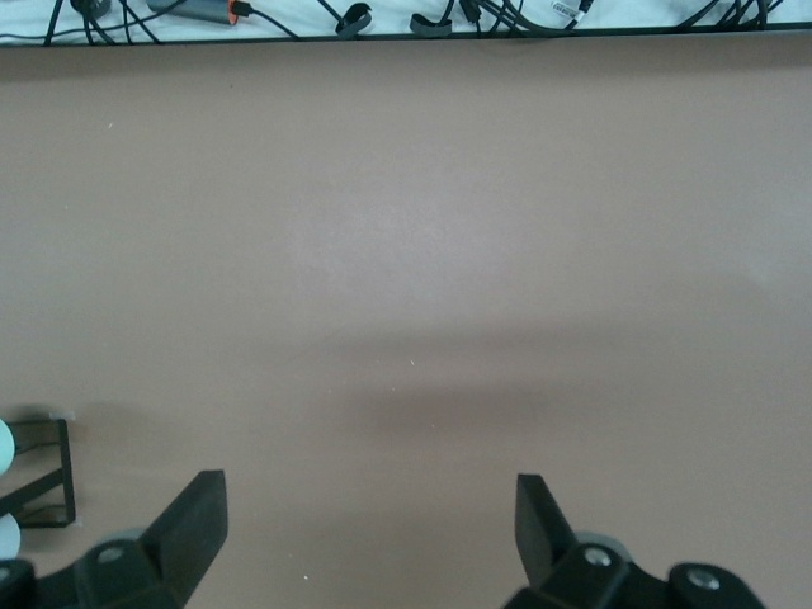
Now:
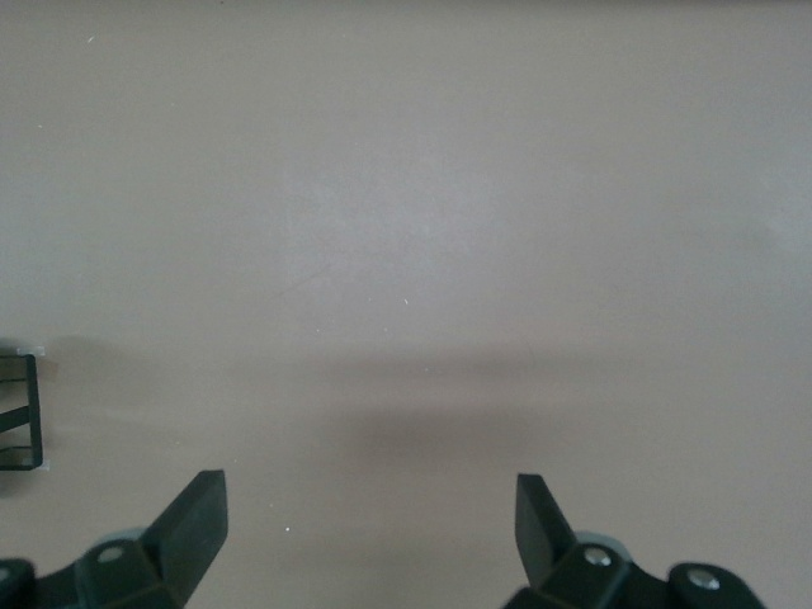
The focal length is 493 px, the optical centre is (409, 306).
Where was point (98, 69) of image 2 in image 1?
[118, 152]
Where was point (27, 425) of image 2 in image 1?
[61, 486]
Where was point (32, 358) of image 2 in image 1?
[63, 422]
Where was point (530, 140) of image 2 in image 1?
[527, 207]
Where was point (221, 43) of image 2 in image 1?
[232, 125]
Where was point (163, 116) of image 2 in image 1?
[179, 194]
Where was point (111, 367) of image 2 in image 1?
[137, 429]
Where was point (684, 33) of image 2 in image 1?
[671, 102]
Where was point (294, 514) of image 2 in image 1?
[312, 563]
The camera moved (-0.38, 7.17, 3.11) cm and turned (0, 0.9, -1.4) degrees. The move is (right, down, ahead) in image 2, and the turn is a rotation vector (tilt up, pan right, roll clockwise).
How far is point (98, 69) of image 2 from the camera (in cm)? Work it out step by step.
In image 1: (118, 152)
Lens distortion: small
Corrected for the turn = (118, 152) rotated by (0, -0.9, 1.4) degrees = (111, 143)
Shift in y = 143 - 69 = 74 px
Pixels from centre = 143 - 306 = -163 px
Depth = (focal length × move down - pixels from centre × move ahead) / shift = (493 × 7.17 - (-163) × 3.11) / 74 = (3534.81 - (-506.93)) / 74 = 4041.74 / 74 = 54.6 cm
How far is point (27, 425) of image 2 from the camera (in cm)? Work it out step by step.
In image 1: (61, 486)
Lens distortion: small
Corrected for the turn = (61, 486) rotated by (0, -0.9, 1.4) degrees = (45, 479)
Shift in y = 479 - 425 = 54 px
Pixels from centre = 479 - 306 = 173 px
Depth = (focal length × move down - pixels from centre × move ahead) / shift = (493 × 7.17 - 173 × 3.11) / 54 = (3534.81 - 538.03) / 54 = 2996.78 / 54 = 55.5 cm
